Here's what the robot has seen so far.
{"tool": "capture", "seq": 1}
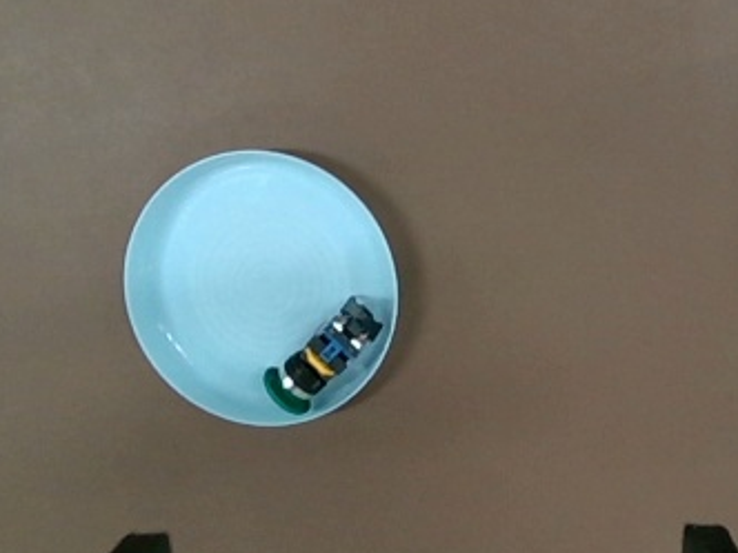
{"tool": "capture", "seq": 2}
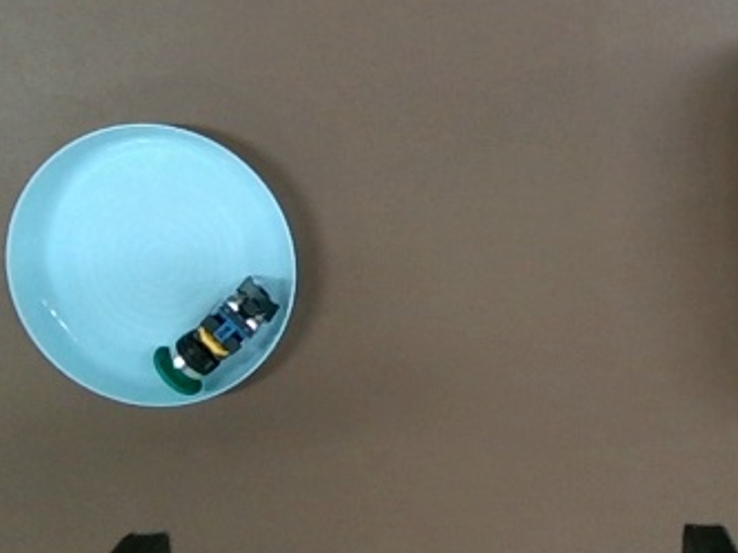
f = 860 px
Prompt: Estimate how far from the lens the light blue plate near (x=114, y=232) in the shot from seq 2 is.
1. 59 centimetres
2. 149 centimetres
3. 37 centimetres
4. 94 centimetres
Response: 1

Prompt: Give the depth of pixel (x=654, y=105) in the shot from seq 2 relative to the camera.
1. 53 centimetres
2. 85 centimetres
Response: 1

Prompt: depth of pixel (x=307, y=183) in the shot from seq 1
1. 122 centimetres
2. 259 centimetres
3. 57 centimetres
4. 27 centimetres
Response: 3

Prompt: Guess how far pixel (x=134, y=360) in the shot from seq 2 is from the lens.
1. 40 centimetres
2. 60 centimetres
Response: 2

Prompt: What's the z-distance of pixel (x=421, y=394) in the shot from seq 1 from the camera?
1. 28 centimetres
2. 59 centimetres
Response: 2

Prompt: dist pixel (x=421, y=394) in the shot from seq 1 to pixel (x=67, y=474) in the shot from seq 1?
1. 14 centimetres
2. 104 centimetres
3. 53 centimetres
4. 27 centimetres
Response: 4

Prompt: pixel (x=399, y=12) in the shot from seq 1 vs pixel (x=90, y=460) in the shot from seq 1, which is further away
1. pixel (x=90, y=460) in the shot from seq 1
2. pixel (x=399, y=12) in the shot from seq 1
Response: 1

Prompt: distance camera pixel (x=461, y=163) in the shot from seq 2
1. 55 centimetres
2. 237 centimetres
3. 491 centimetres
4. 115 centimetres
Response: 1

